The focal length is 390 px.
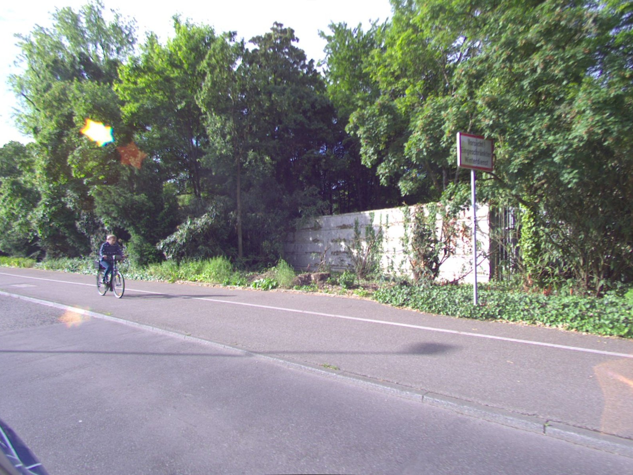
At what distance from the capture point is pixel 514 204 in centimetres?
1194

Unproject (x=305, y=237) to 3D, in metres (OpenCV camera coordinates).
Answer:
(-0.55, 0.00, 19.52)

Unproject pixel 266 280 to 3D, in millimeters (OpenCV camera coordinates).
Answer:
(-1300, 1083, 10217)

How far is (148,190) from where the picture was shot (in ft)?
56.5

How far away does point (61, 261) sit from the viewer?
22.3 meters

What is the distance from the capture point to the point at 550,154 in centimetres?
780

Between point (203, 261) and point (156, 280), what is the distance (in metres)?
3.08

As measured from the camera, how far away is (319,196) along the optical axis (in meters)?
19.1

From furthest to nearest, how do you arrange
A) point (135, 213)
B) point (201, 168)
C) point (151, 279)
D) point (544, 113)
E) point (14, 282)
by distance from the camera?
point (201, 168), point (135, 213), point (14, 282), point (151, 279), point (544, 113)

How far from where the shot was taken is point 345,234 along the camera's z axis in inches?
644

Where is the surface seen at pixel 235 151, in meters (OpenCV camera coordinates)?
(-4.37, -4.55, 21.36)

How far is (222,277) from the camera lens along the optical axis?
11378 millimetres

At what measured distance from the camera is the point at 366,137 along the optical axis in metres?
9.13

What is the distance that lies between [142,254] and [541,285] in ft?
50.7

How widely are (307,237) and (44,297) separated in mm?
12184

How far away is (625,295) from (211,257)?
11.5 m

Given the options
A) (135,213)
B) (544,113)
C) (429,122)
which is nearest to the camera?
(544,113)

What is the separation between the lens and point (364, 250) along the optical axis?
14.3m

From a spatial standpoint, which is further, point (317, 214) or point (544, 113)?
point (317, 214)

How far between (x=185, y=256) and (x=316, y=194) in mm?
7525

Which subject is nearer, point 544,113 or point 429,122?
point 544,113

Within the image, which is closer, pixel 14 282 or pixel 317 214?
pixel 14 282

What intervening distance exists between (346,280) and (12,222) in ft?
95.4
